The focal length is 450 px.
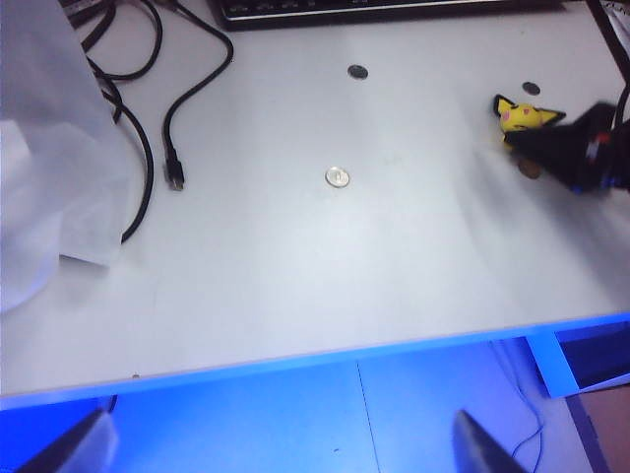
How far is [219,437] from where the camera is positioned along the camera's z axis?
87.9cm

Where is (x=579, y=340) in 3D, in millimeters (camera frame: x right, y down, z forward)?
(580, 233, 1018)

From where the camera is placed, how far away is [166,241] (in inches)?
11.36

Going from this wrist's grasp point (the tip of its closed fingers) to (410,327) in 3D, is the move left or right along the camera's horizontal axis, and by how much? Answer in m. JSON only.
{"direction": "right", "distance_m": 0.066}

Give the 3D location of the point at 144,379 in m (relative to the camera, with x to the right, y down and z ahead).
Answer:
(-0.098, 0.078, 0.245)

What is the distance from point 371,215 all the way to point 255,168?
0.093 meters

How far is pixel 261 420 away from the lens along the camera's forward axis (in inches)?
35.82

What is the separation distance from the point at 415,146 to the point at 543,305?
0.159 m

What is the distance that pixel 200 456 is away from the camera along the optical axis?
85.6 cm

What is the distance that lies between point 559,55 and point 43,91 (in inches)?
19.41

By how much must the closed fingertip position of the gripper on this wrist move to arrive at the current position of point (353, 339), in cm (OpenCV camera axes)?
(2.8, 2.6, 18.5)

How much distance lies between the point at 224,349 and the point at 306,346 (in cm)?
4.9

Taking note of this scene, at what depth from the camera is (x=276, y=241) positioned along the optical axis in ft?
0.998

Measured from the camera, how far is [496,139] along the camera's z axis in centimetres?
40.1

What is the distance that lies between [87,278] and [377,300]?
0.180 meters

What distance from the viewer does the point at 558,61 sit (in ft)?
1.589

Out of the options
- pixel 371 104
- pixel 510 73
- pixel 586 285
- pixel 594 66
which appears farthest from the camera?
pixel 594 66

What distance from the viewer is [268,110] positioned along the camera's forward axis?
36.4 centimetres

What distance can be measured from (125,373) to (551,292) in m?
0.289

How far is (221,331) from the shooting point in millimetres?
267

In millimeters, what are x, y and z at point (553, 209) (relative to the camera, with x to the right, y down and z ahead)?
(190, -23, 371)

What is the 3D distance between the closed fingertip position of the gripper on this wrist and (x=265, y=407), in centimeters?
89.1

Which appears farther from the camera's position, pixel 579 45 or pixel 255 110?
pixel 579 45

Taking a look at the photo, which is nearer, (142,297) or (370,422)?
(142,297)

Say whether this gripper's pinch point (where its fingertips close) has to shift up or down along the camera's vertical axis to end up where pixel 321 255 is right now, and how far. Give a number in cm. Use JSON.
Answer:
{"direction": "up", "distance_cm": 2.5}

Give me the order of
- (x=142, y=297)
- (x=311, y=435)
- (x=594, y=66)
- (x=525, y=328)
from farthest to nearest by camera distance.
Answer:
(x=311, y=435)
(x=594, y=66)
(x=525, y=328)
(x=142, y=297)

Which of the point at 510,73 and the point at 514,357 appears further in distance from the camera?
the point at 514,357
